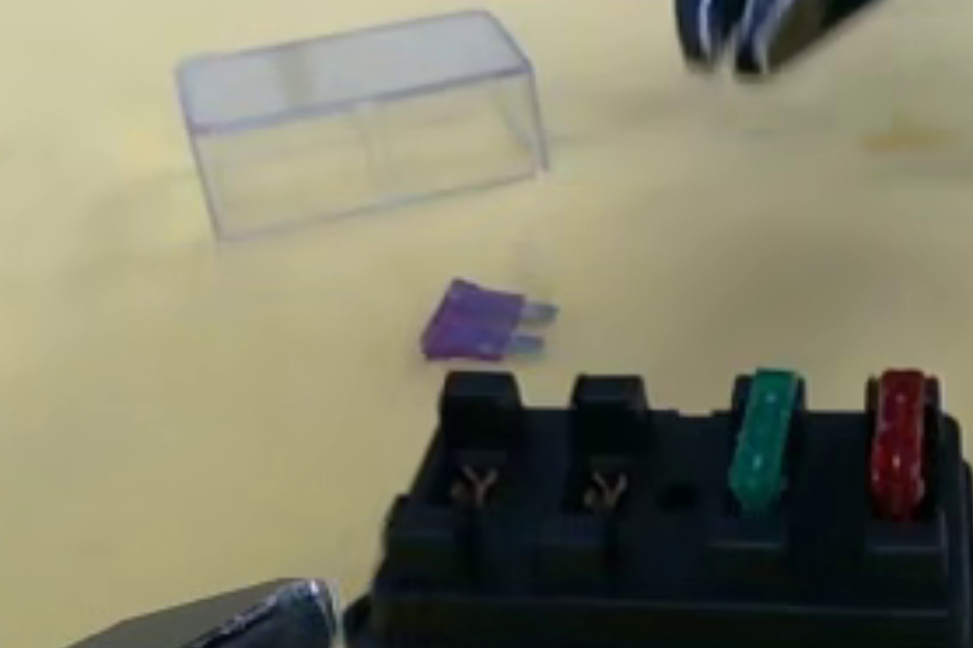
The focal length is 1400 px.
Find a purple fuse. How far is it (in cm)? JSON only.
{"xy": [477, 320], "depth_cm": 24.8}
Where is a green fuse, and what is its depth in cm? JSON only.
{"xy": [757, 460], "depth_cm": 16.0}
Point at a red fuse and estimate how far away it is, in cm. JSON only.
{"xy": [897, 432], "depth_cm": 16.0}
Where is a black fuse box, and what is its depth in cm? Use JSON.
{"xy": [624, 646], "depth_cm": 15.5}
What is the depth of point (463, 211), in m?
0.28
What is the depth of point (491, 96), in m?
0.32
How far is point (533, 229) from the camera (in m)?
0.27
